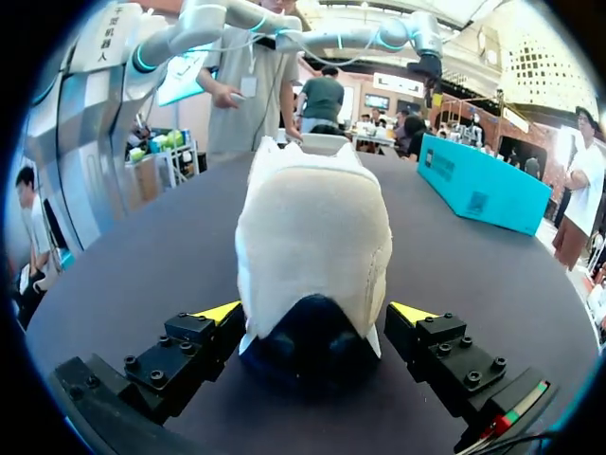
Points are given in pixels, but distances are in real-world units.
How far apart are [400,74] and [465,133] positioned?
3324 mm

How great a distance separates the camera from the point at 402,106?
4953mm

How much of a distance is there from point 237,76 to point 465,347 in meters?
1.04

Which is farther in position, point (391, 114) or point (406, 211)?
point (391, 114)

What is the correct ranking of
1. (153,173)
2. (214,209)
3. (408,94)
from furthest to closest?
(408,94), (153,173), (214,209)

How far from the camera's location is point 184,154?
1.65 metres

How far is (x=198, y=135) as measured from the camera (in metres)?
2.19

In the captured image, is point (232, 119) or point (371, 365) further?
point (232, 119)

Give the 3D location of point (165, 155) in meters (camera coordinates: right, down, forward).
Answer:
(-1.443, -0.739, 1.400)

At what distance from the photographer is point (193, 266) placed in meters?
0.18

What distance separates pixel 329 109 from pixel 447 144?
177.8 centimetres

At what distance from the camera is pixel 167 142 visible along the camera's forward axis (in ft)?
4.63

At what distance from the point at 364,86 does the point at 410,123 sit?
5019 mm

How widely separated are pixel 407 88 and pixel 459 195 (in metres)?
6.79

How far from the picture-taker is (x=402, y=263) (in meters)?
0.21

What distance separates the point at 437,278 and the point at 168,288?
281mm

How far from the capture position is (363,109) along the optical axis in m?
5.36

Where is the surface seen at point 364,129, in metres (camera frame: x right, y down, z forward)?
(0.682, -1.475, 2.509)

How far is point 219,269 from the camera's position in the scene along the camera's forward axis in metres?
0.18

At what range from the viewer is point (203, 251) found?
0.673 feet

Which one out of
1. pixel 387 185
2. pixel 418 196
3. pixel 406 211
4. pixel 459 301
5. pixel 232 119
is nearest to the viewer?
pixel 459 301

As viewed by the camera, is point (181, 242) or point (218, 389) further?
point (181, 242)

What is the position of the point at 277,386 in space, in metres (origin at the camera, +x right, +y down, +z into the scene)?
(-0.024, 0.096, 0.097)
